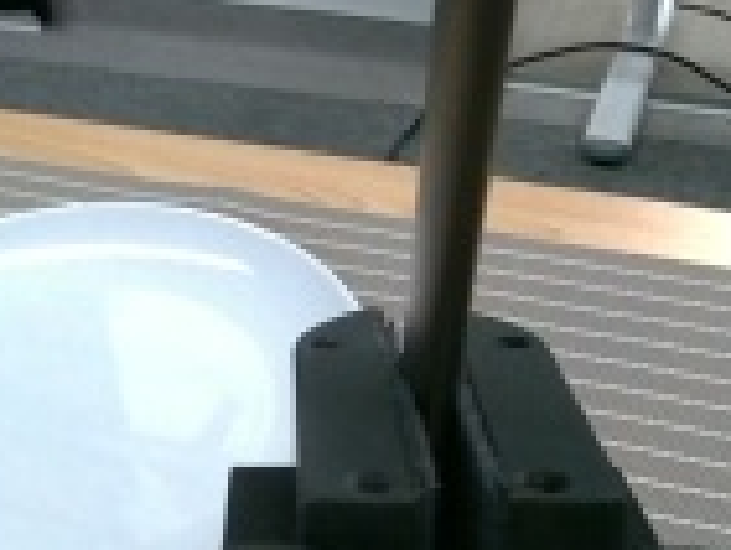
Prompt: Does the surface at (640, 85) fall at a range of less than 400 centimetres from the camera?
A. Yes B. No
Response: A

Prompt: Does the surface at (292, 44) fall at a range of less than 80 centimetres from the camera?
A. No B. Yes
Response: A

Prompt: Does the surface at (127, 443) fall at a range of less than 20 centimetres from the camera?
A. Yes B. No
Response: B

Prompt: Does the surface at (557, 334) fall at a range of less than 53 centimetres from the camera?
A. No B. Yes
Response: B

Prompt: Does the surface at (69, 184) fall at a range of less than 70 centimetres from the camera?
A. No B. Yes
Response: B

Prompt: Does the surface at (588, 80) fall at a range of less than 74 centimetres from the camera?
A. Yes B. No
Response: B

